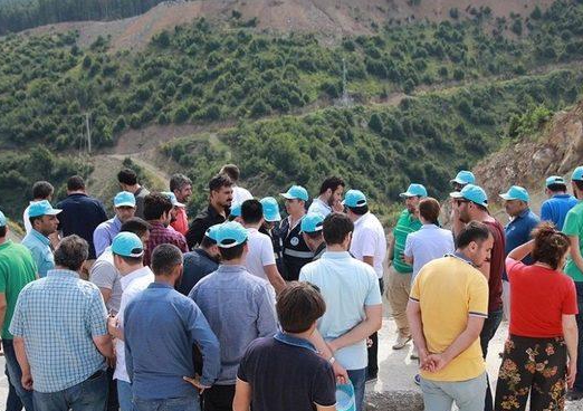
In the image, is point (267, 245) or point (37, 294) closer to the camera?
point (37, 294)

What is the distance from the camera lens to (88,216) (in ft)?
27.2

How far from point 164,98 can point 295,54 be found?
10637 millimetres

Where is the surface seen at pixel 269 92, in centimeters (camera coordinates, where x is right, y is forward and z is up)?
(-150, 5318, 786)

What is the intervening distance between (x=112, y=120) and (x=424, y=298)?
5414cm

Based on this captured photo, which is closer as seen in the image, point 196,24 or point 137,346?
point 137,346

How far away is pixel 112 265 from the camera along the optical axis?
5636 millimetres

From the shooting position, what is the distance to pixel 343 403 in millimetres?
4739

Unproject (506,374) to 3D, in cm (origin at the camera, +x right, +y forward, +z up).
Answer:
(149, 525, -118)

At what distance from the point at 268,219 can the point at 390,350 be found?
2.45 metres

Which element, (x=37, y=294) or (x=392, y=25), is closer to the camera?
(x=37, y=294)

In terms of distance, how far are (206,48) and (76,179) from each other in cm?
5376

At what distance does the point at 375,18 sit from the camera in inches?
2724

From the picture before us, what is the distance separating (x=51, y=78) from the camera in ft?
207

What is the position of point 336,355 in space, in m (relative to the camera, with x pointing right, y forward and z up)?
(0.30, 5.10, -1.01)

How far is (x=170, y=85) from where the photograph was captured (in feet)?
188

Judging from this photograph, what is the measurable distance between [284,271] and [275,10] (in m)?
61.1

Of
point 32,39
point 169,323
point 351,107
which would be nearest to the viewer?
point 169,323

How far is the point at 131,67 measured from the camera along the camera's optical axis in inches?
2444

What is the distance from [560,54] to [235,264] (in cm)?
6099

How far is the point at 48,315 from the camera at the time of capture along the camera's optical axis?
5083mm

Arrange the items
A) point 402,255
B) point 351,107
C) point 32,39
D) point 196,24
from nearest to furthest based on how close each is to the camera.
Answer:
point 402,255
point 351,107
point 196,24
point 32,39

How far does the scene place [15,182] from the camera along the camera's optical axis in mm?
49836
